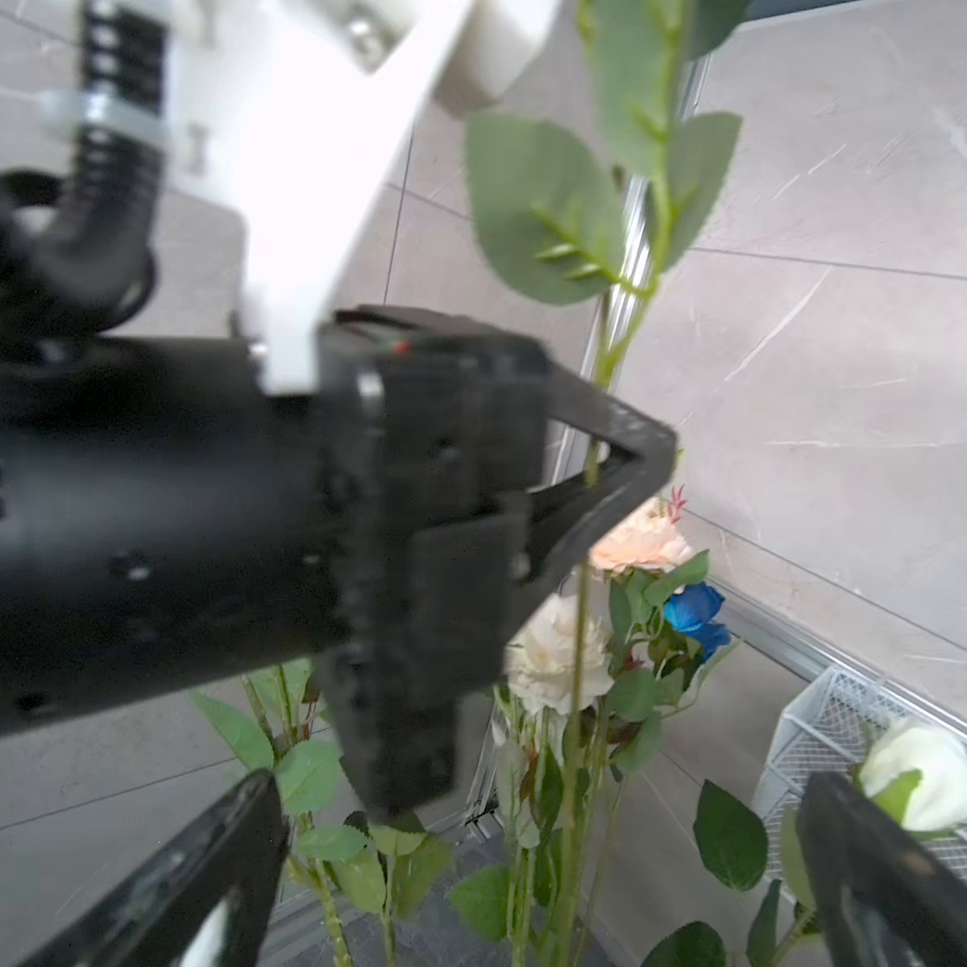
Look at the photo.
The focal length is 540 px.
For alignment with the large leaf at (x=541, y=189), what lateral step should the arm take? Measure in mm. Answer: Left by 3 millimetres
tell me up or down in the wrist image to point at the large leaf at (x=541, y=189) Answer: Up
Checking alignment with the white bloom at (x=923, y=747): does the arm go left or right? Answer: Right
How much further along its pointing direction must the tool tip go to reach the level of the large leaf at (x=541, y=189)? Measure in mm. Answer: 50 millimetres
How far should you strafe to line up with the deep blue rose at (x=691, y=606)? Measure in mm. Answer: Right by 93 millimetres
Would a 100 millimetres advance of the TCP along its approach vector fall short of the white bloom at (x=923, y=747)? True or false? Answer: True
What's the depth to the deep blue rose at (x=691, y=606)? Measure in mm. Answer: 373 millimetres
